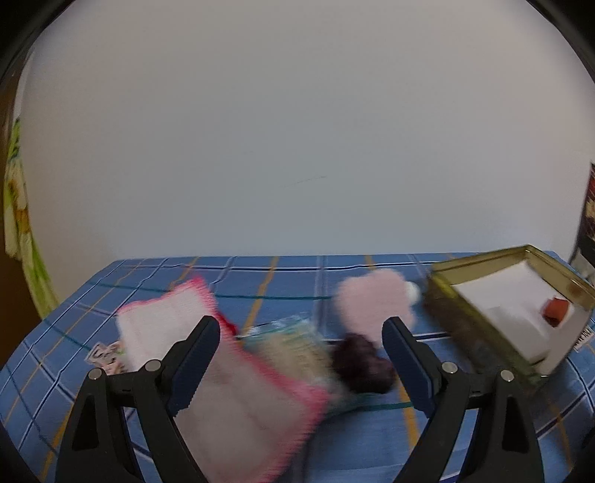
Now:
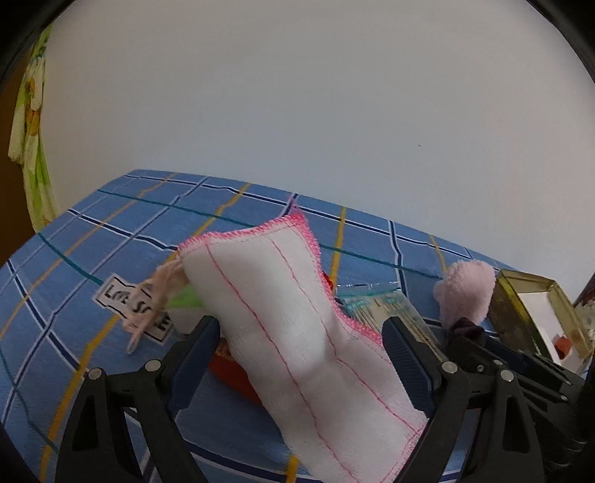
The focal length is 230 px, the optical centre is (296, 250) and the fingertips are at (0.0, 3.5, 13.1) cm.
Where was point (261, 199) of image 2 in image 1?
[205, 269]
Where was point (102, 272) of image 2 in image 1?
[91, 342]
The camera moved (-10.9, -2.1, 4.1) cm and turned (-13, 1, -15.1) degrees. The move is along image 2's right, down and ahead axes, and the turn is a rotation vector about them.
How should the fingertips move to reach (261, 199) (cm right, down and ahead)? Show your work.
In image 1: (205, 269)
Lens distortion: too large to triangulate
Estimated depth ~ 34.0 cm
Right of the camera ~ -5.4 cm
Down from the camera ~ -7.7 cm
Offset = (right, down, depth) - fingertips = (-5.4, -7.7, 34.0) - (0.0, 3.5, 13.1) = (-5.4, -11.2, 20.9) cm
Between the fingers? no
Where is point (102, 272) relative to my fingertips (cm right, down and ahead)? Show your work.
In image 1: (91, 342)
Lens distortion: too large to triangulate
Estimated depth ~ 17.7 cm
Right of the camera ~ -20.5 cm
Down from the camera ~ 2.4 cm
Offset = (right, down, depth) - fingertips = (-20.5, 2.4, 17.7) - (0.0, 3.5, 13.1) = (-20.5, -1.1, 4.6) cm
Between the fingers? no
